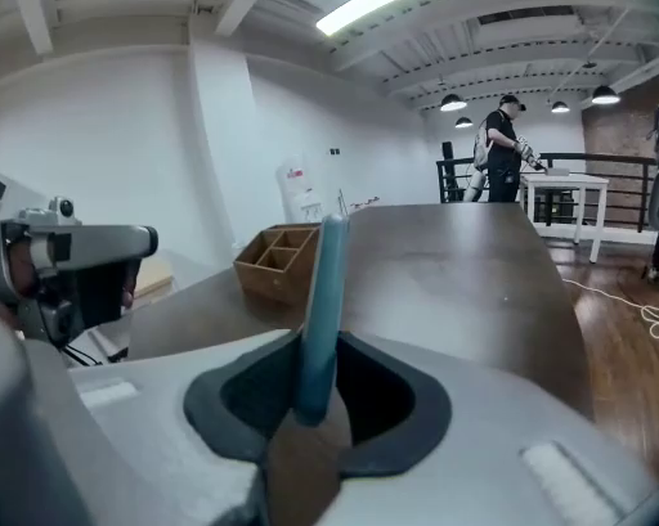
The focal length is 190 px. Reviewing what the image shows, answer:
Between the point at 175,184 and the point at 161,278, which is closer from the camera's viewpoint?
the point at 161,278

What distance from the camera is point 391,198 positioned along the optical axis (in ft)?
11.513

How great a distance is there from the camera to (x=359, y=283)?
1.195 ft

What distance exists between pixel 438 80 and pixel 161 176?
14.956ft

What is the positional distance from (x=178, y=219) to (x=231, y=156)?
2.193 ft

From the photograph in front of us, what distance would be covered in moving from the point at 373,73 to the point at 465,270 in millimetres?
4261

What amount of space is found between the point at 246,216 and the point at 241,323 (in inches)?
54.07

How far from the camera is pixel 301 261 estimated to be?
325mm

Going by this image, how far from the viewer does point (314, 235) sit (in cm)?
34.3

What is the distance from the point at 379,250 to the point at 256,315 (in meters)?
0.328

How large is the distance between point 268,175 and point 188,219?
0.781 metres

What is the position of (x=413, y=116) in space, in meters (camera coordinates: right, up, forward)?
(2.316, 3.810, 4.101)

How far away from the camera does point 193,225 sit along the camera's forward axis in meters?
1.372

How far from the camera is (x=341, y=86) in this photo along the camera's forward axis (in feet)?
7.333

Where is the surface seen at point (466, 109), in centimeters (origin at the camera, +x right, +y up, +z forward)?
(378.0, 394.5, 367.3)

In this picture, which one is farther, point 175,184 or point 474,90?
point 474,90

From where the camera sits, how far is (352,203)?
8.936ft

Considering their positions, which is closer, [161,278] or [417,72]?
[161,278]

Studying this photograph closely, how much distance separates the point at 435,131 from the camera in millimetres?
4529

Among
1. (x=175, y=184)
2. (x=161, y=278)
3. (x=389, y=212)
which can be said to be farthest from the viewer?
(x=175, y=184)

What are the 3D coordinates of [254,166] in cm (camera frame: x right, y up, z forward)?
(-63.2, 80.5, 143.3)

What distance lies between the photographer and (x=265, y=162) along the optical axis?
4.943 feet

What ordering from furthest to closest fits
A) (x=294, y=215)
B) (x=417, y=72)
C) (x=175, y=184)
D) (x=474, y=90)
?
(x=474, y=90) → (x=417, y=72) → (x=294, y=215) → (x=175, y=184)
